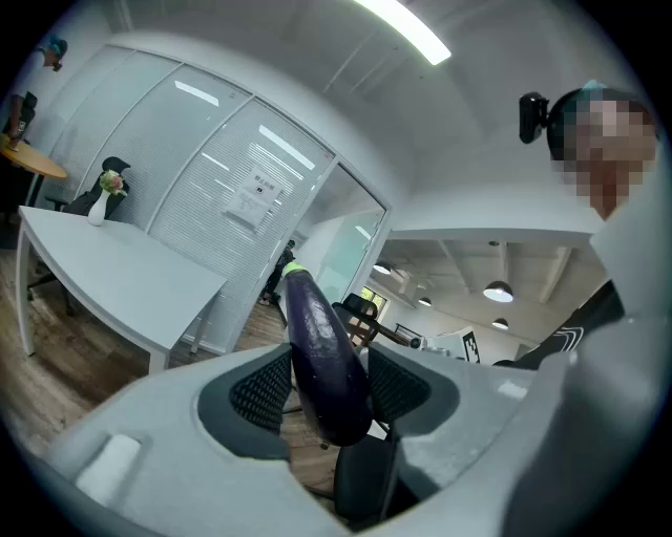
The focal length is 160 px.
Q1. Depth-wise, which is further back, the spot at x=475, y=234 or the eggplant at x=320, y=351?
A1. the spot at x=475, y=234

Q2. How far into the scene is the spot at x=251, y=331, counting from the camera?
A2. approx. 2.03 m

Q3. distance from the spot at x=415, y=130 to the eggplant at x=320, y=351?
A3. approx. 3.06 m

